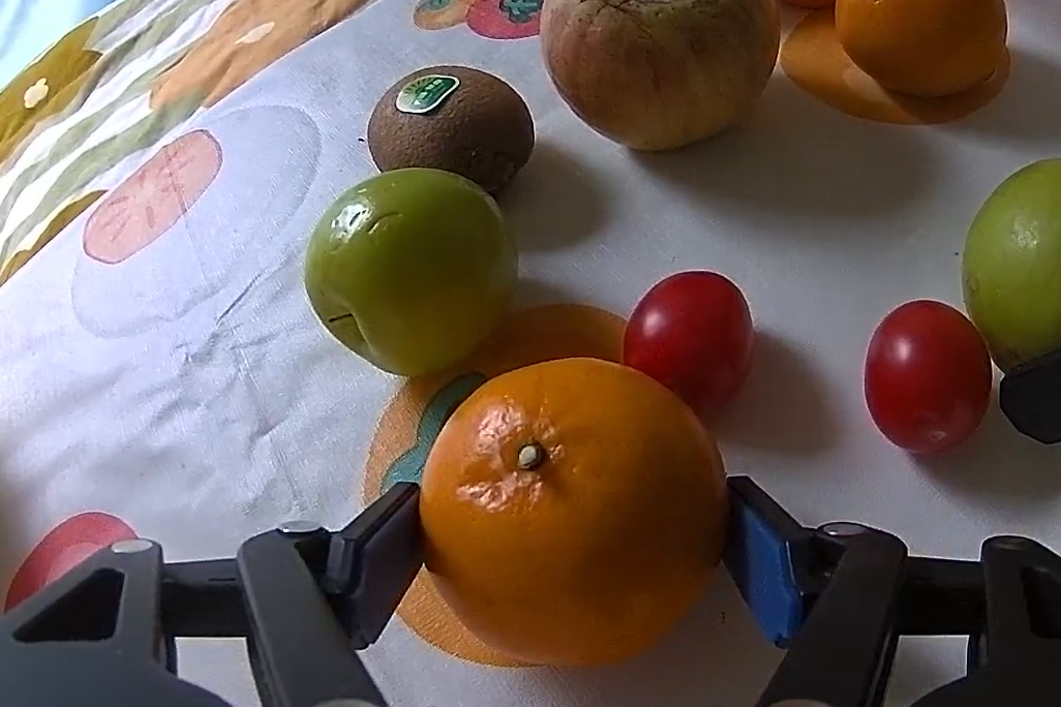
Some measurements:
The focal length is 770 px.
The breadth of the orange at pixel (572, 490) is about 54 mm.
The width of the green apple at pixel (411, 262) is 53 mm.
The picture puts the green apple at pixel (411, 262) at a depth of 184 mm.
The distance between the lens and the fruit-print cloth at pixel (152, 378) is 240 mm.
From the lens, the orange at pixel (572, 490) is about 123 mm away.
